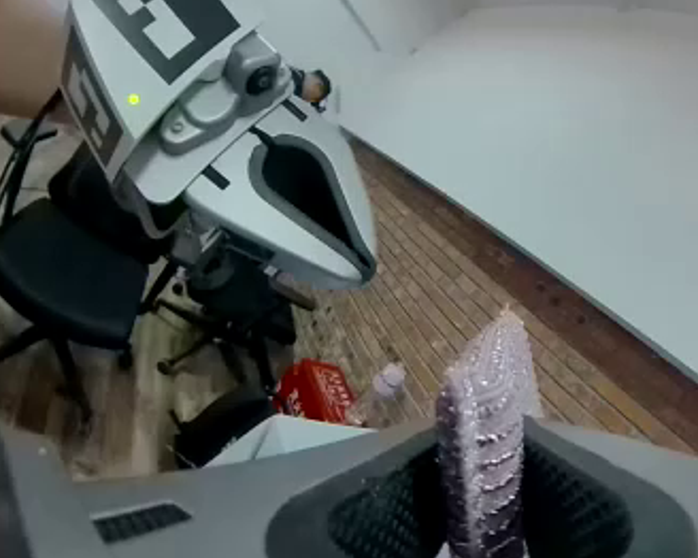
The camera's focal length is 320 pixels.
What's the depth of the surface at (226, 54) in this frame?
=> 149 mm
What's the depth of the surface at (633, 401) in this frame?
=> 646 mm
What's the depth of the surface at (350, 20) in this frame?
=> 2272 mm
